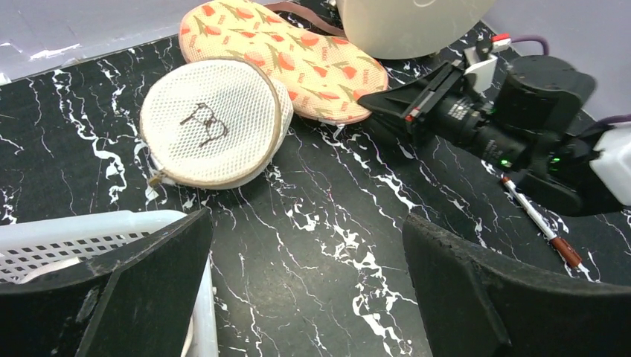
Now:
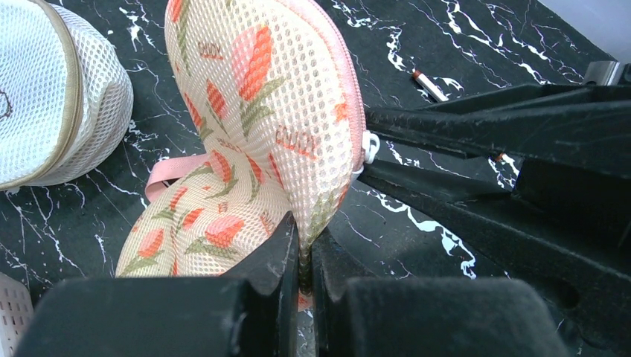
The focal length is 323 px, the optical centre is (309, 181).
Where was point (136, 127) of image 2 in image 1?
[281, 177]
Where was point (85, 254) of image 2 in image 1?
[229, 266]
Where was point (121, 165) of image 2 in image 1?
[266, 203]
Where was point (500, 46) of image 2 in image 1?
hidden
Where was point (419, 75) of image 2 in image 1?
[507, 181]
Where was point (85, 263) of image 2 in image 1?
[228, 274]
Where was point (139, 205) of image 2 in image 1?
[274, 237]
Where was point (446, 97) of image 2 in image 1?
[529, 203]
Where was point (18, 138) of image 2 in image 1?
[226, 171]
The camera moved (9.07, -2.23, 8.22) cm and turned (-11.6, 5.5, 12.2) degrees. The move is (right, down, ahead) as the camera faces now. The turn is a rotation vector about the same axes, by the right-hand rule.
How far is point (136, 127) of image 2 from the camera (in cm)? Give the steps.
Match in image 1: (281, 177)
Lens distortion: small
Without the rotation = (281, 177) rotated by (11.6, -5.5, -12.2) degrees = (241, 120)
Disparity in x = 241 - 136 = 105 px
Pixels from centre = 241 - 309 = -68 px
Depth = (focal length * move right - pixels from centre * move ahead) / disparity = (323 * 9.07 - (-68) * 8.22) / 105 = (2929.61 - (-558.96)) / 105 = 3488.57 / 105 = 33.2 cm
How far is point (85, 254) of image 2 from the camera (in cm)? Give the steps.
Match in image 1: (229, 266)
Lens distortion: small
Without the rotation = (229, 266) rotated by (11.6, -5.5, -12.2) degrees = (212, 218)
Disparity in x = 212 - 85 = 127 px
Pixels from centre = 212 - 309 = -97 px
Depth = (focal length * move right - pixels from centre * move ahead) / disparity = (323 * 9.07 - (-97) * 8.22) / 127 = (2929.61 - (-797.34)) / 127 = 3726.95 / 127 = 29.3 cm
